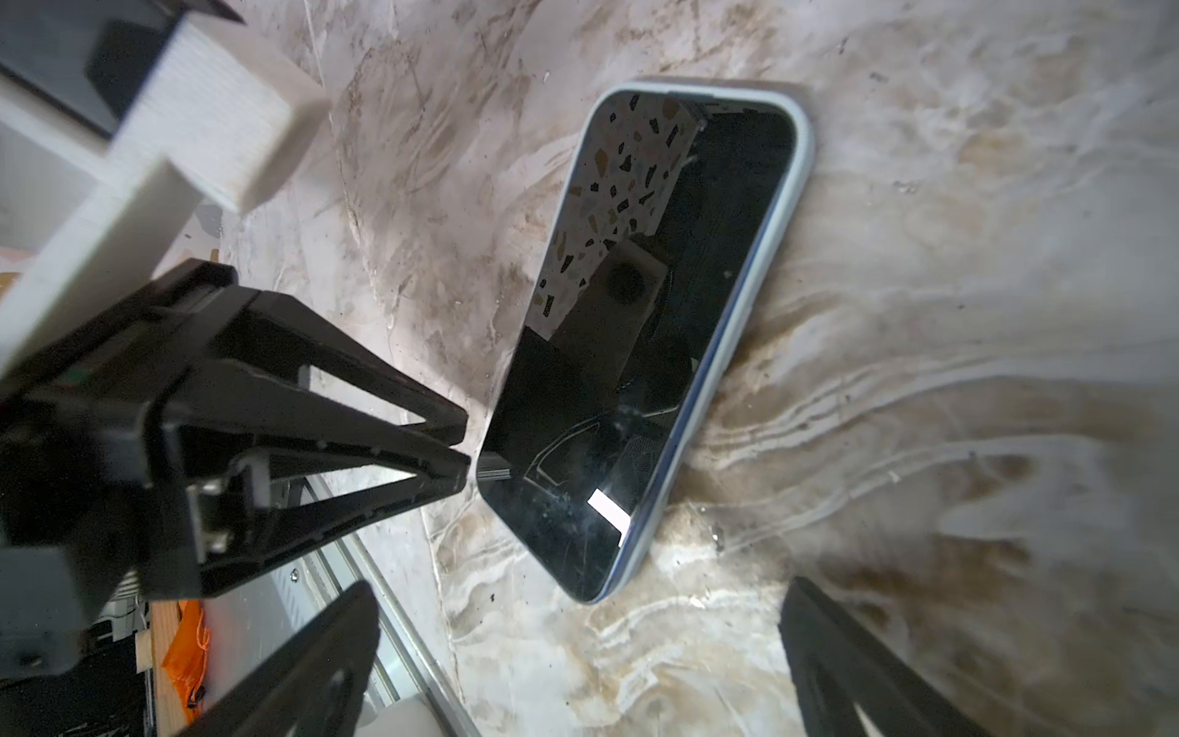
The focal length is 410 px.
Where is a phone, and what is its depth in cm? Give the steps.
Position in the image: (689, 172)
Opposite edges: (531, 551), (723, 84)
Span in pixels = √((723 − 531)² + (551 − 84)²) = 505 px
Actual span ≈ 15.1 cm
Distance from the camera = focal length × actual span ÷ span in pixels = 410 × 15.1 ÷ 505 = 12.3 cm
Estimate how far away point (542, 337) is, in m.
0.153
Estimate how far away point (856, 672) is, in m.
0.070
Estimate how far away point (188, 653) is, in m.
0.525
